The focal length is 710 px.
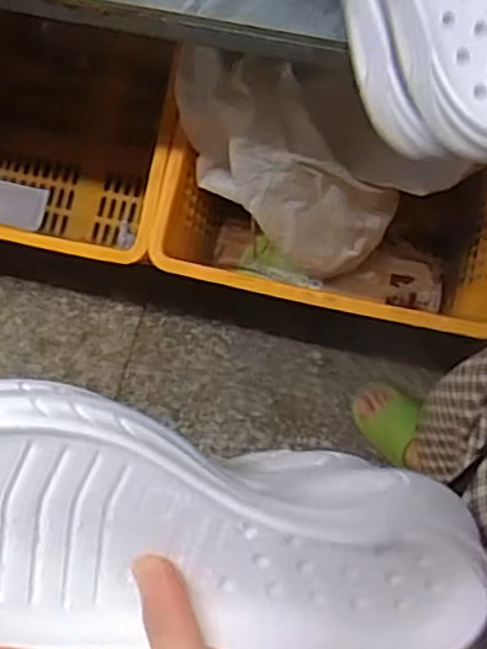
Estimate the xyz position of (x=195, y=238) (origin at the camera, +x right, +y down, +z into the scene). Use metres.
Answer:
(-0.077, -0.139, 1.130)

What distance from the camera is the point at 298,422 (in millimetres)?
1400

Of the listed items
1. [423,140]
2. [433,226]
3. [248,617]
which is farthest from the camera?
[433,226]

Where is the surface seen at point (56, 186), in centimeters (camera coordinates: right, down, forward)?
(-36.4, -26.8, 136.0)

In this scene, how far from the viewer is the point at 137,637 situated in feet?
1.100

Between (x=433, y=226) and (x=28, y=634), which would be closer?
(x=28, y=634)

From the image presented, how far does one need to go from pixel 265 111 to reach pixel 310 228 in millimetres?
222

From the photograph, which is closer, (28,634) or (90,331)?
(28,634)

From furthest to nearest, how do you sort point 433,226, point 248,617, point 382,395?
point 382,395
point 433,226
point 248,617

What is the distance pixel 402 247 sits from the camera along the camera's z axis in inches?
49.50

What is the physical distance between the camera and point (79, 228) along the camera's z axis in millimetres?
1364

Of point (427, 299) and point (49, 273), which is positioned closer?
point (427, 299)

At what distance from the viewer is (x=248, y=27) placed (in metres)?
0.510

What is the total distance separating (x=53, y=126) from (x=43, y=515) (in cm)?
120.5

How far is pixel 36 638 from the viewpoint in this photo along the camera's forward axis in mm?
319

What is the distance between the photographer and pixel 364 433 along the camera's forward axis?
1414 mm

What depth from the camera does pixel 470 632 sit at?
359mm

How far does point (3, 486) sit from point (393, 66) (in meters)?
0.295

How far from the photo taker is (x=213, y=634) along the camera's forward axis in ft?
1.137

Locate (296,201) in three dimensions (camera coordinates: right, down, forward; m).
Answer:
(0.070, -0.162, 0.920)

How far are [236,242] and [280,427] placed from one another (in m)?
0.370

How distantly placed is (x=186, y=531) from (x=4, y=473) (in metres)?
0.085

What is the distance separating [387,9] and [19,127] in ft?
3.684
